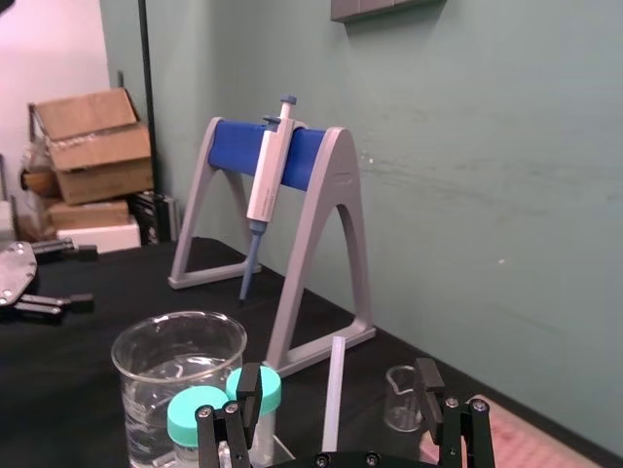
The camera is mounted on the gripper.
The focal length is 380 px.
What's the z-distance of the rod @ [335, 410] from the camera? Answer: about 0.194 metres
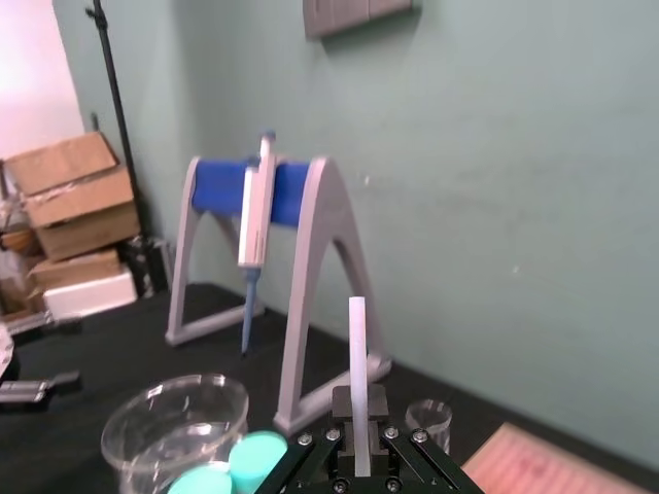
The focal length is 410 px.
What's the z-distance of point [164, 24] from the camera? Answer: about 1.323 metres
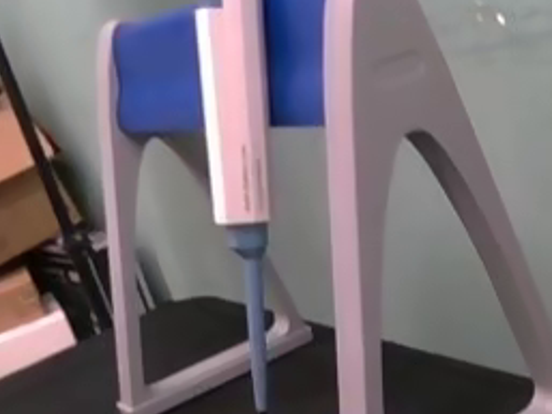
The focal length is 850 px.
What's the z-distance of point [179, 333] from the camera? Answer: about 0.804 metres
